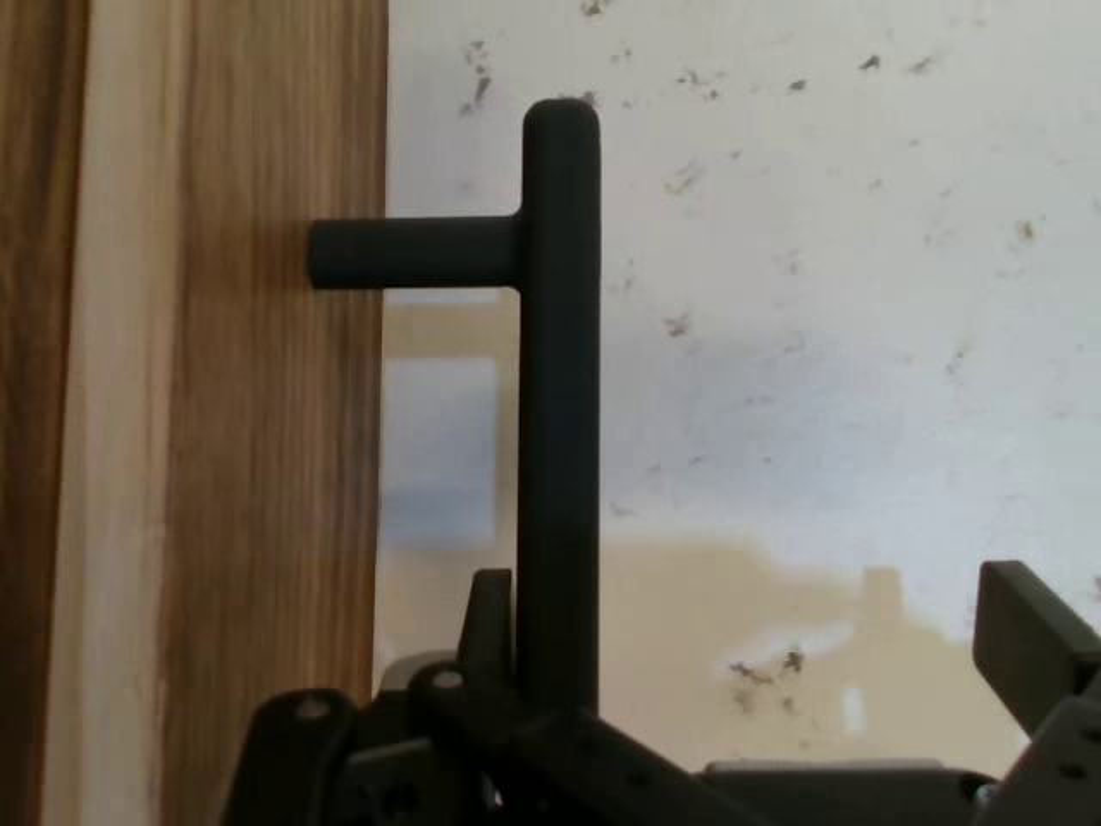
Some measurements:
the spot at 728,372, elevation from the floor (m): 0.000
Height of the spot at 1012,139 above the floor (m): 0.000
